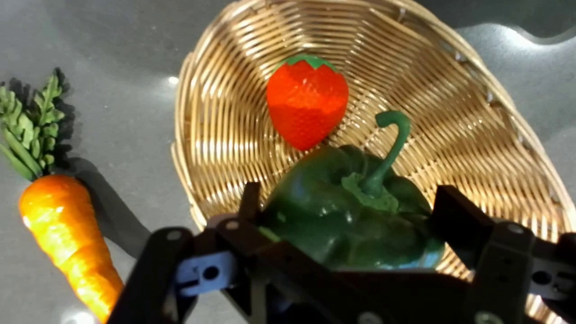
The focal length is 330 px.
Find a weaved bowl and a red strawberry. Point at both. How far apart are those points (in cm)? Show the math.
Weaved bowl: at (216, 117), depth ~ 18.7 cm
Red strawberry: at (307, 101), depth ~ 17.4 cm
Gap in the image plane ~ 5.1 cm
Depth gap = 18.7 - 17.4 = 1.3 cm
Distance = sqrt(gap in the image plane**2 + depth gap**2) = sqrt(5.1**2 + 1.3**2) = 5.3 cm
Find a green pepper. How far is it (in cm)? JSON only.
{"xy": [342, 220], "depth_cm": 13.5}
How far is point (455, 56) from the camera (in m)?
0.144
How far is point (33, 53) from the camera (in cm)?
23.0
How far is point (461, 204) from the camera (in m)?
0.139
